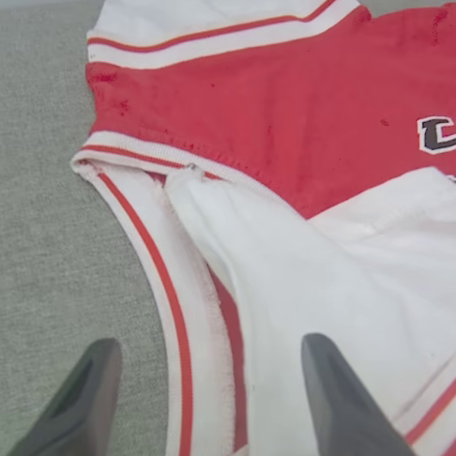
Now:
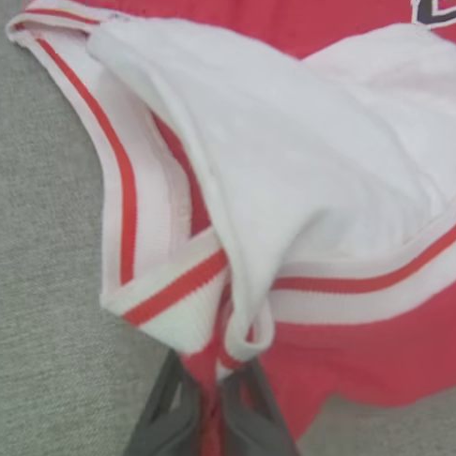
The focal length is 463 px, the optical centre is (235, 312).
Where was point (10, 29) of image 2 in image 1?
[74, 163]
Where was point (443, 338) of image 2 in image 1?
out of view
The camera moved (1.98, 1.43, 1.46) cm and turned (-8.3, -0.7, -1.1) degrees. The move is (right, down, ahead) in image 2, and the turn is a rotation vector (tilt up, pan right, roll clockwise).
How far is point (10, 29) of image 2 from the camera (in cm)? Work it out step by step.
Same point in image 1: (74, 163)
Lens distortion: too large to triangulate
Depth: about 17.5 cm
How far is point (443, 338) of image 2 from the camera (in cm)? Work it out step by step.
Same point in image 1: out of view, so can't triangulate
Depth: about 13.7 cm
